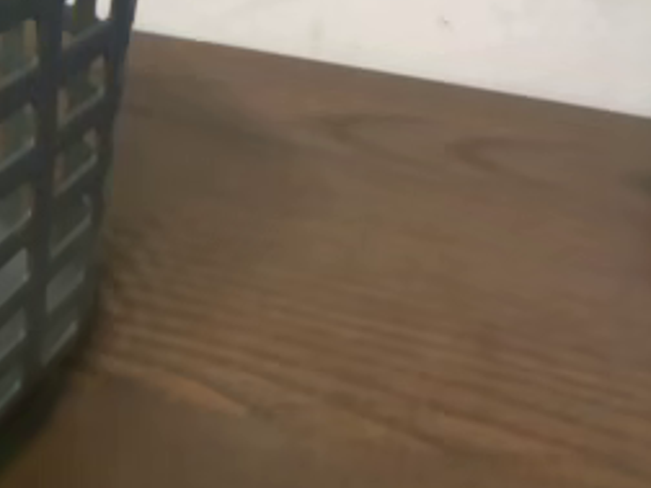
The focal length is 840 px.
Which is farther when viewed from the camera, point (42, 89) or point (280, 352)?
point (280, 352)

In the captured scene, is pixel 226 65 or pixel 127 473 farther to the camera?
pixel 226 65

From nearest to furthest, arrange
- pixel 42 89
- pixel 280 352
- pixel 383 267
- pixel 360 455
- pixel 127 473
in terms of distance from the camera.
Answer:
pixel 42 89 → pixel 127 473 → pixel 360 455 → pixel 280 352 → pixel 383 267

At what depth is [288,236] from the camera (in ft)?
1.39

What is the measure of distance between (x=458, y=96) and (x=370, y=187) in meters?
0.15

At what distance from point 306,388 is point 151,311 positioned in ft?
0.25

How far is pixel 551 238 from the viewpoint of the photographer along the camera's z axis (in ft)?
1.51

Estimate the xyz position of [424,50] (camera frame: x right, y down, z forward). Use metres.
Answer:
(0.071, -0.140, 0.601)

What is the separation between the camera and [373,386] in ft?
1.14

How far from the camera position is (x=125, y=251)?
1.293 feet

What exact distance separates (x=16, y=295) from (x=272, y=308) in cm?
16.3

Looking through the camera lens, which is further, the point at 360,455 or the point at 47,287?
the point at 360,455

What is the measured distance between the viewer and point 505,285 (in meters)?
0.42

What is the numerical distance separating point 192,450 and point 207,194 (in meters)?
0.17

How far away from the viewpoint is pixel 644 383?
0.38 m

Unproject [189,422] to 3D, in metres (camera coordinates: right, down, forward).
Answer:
(-0.051, 0.066, 0.317)

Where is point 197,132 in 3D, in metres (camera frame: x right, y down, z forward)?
(-0.077, -0.067, 0.496)

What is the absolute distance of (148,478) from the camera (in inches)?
11.52

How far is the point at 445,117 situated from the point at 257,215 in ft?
0.60

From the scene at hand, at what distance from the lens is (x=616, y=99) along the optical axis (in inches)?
23.84

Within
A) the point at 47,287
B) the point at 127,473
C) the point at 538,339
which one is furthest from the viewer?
the point at 538,339

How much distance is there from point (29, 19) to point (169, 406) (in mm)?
180

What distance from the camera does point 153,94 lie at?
1.739ft
